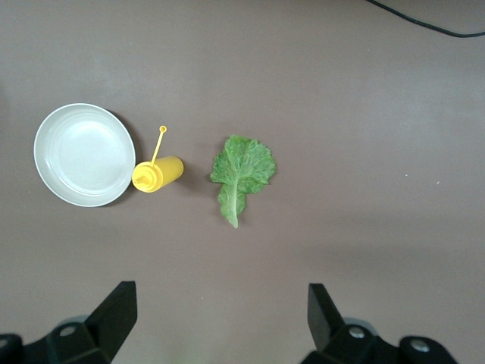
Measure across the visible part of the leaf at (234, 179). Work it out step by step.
True size ~ 13.9 cm
Edges: (218, 201), (261, 143)
Apparent size = sqrt((261 - 218)**2 + (201 - 143)**2) = 72 px
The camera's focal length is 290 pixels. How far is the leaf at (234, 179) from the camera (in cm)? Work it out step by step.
Depth = focal length * true size / apparent size = 290 * 13.9 / 72 = 56.0 cm
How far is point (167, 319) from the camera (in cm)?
64.1
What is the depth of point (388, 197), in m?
0.583
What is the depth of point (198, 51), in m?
0.547
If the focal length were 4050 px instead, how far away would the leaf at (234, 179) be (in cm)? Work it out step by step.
Depth = focal length * true size / apparent size = 4050 * 13.9 / 72 = 781.9 cm
